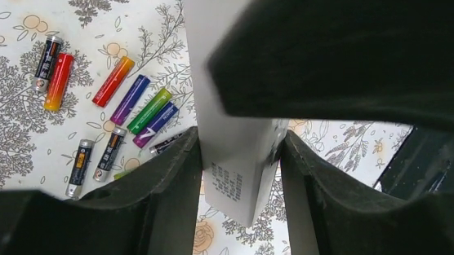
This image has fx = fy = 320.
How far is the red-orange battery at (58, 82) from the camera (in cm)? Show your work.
Actual size: about 4.2 cm
Edges: (51, 110), (67, 54)
Apparent size = sqrt((67 - 51)^2 + (110 - 54)^2) = 58 px
Depth = focal length * actual size / apparent size = 320 * 4.2 / 58 = 23.2 cm
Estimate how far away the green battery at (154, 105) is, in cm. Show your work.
Actual size: about 4.2 cm
Edges: (131, 131), (168, 91)
Apparent size = sqrt((168 - 131)^2 + (131 - 91)^2) = 54 px
Depth = focal length * actual size / apparent size = 320 * 4.2 / 54 = 24.9 cm
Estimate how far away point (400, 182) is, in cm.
33.7
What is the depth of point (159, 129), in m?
0.256
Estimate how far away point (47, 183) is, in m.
0.237
